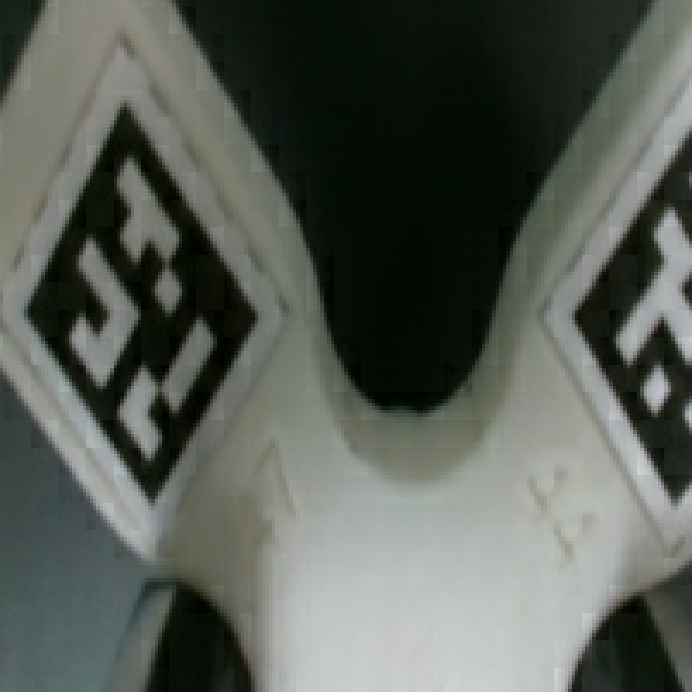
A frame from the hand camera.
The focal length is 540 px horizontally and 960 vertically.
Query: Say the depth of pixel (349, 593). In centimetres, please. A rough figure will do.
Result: 7 centimetres.
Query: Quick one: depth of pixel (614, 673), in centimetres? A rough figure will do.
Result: 7 centimetres.
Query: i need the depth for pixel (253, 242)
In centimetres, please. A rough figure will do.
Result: 6 centimetres.
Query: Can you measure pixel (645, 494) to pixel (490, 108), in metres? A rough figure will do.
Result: 0.05 metres.
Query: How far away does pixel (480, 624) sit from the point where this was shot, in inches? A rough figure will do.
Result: 3 inches.
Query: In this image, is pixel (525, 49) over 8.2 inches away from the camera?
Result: No.
